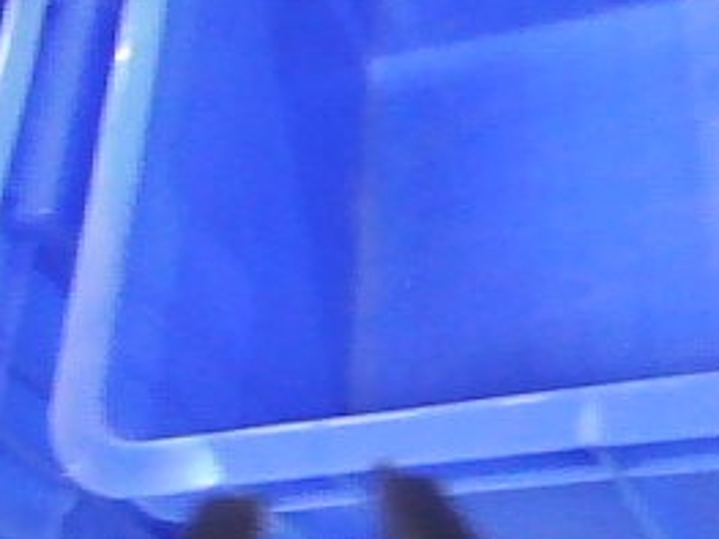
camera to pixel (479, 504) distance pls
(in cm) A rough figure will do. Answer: 35
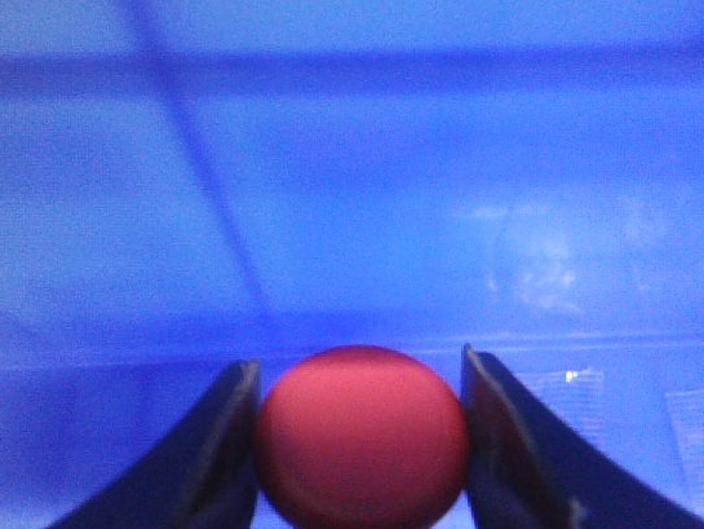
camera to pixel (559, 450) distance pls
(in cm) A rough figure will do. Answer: 8
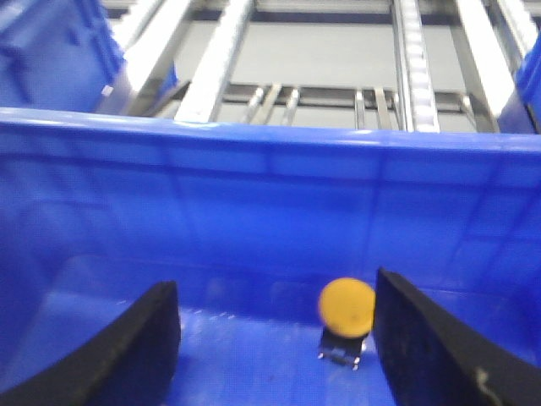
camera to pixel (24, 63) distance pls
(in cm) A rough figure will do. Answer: 40
